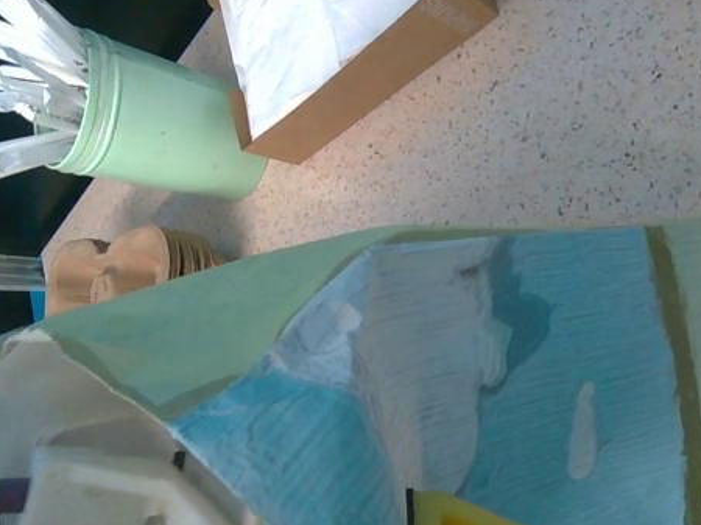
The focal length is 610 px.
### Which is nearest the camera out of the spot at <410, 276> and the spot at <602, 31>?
the spot at <410, 276>

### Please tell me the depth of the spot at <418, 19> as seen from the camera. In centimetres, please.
38.0 centimetres

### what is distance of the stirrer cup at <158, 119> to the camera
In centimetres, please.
47.7 centimetres

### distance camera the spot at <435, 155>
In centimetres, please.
41.9 centimetres

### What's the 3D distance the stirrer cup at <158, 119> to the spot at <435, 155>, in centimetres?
21.3 centimetres

